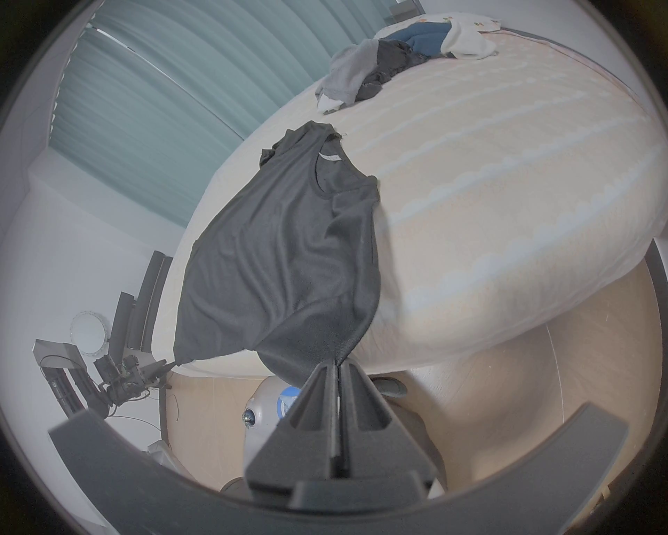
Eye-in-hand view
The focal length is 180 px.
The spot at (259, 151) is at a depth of 57.8 centimeters.
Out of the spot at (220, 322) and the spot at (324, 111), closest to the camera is the spot at (220, 322).
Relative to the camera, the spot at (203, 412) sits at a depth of 87.5 centimeters.
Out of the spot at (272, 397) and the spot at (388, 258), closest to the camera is the spot at (388, 258).
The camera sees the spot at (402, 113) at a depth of 22.3 centimeters.
